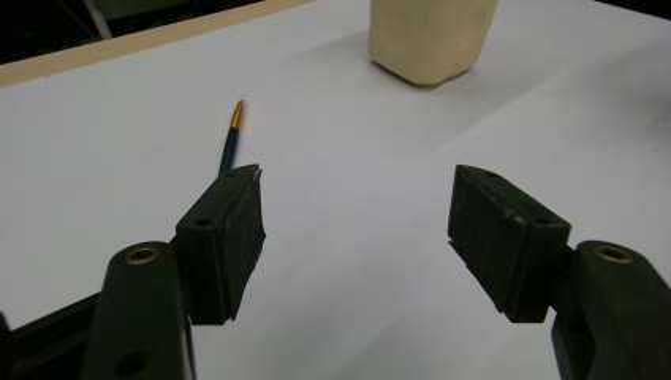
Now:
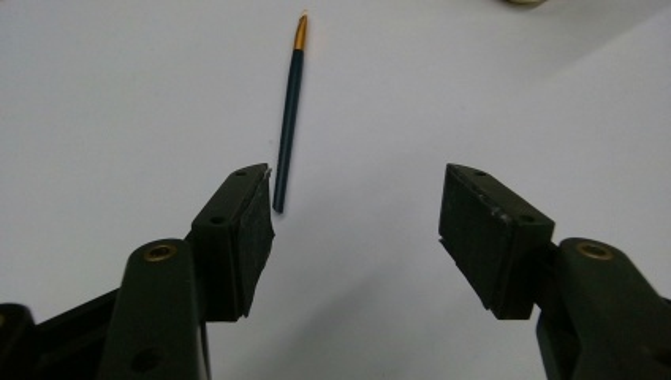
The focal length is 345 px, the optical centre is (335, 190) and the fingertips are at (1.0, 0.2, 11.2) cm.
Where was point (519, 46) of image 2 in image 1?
[425, 118]
